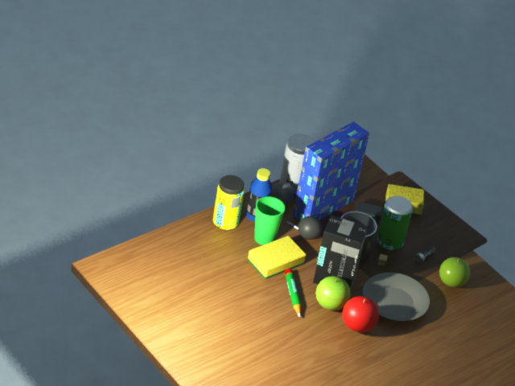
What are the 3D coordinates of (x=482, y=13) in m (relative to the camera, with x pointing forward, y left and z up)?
(5.872, -0.839, 0.671)

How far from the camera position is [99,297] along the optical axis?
353.7cm

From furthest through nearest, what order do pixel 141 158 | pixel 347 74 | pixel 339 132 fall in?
pixel 347 74 > pixel 141 158 > pixel 339 132

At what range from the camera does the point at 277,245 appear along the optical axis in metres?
3.681

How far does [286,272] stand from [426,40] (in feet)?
7.358

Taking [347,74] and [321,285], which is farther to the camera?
[347,74]

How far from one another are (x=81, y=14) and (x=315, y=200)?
2048 millimetres

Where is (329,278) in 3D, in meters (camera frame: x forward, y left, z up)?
(3.565, -0.163, -0.194)

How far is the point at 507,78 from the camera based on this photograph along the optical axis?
5.578 m

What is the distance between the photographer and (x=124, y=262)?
3.617m

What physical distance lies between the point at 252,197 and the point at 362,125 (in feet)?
5.205

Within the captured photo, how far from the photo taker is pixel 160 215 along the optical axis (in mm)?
4800

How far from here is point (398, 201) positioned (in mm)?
3716

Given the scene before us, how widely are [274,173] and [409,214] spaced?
1.357 meters

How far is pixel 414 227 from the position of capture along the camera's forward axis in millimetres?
3837

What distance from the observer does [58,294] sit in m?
4.490

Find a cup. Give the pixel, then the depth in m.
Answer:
(268,219), 3.655 m

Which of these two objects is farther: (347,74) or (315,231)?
(347,74)
